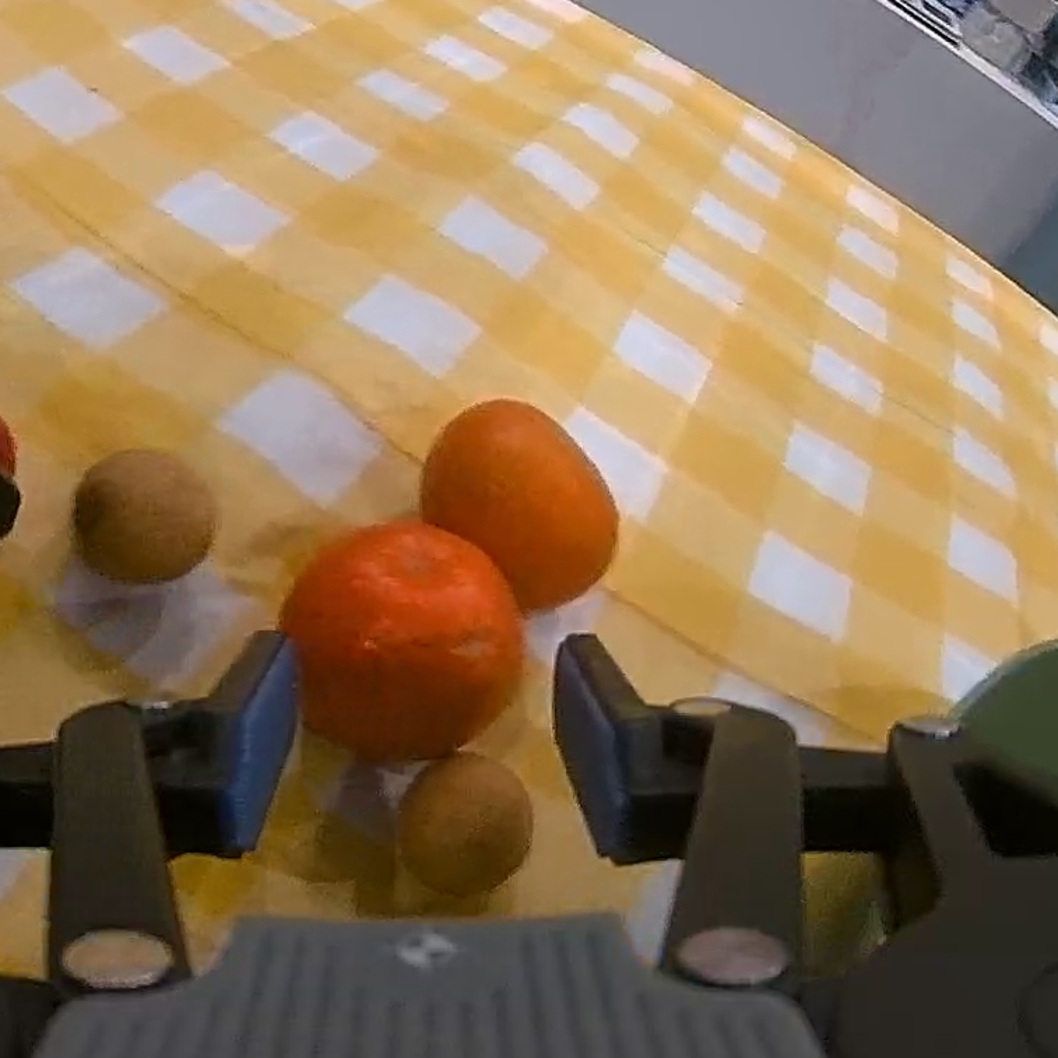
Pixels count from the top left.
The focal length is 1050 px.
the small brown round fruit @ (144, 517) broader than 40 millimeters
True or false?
False.
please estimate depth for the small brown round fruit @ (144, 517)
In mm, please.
Roughly 181 millimeters.
